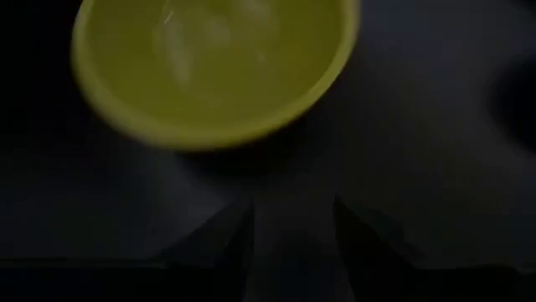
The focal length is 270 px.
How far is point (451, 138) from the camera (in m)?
0.23
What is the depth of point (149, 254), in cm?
20.9
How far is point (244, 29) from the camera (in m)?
0.24
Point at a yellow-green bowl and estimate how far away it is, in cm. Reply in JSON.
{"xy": [203, 70], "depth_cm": 23.4}
